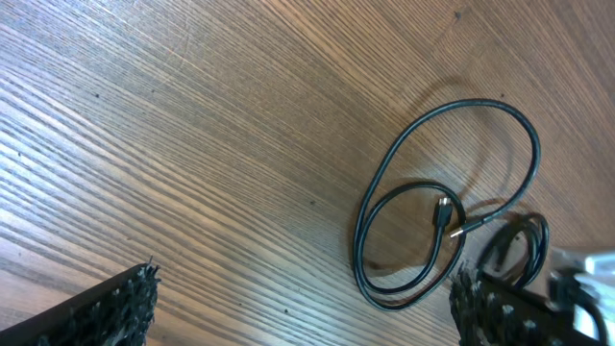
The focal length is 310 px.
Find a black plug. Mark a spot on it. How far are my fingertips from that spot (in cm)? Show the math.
Where the fingertips would meet: pixel (305, 284), depth: about 9.5 cm
Black plug: pixel (443, 211), depth: about 28.7 cm
Forward = object depth - fingertip depth = 28.7 - 9.5 = 19.2 cm
Right of the fingertips: about 12.6 cm
Down from the fingertips: about 0.1 cm
Distance = sqrt(forward^2 + right^2 + down^2) = sqrt(19.2^2 + 12.6^2 + 0.1^2) = 23.0 cm
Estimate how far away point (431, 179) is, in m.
0.277
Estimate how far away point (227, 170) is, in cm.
22.6
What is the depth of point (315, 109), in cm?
22.8
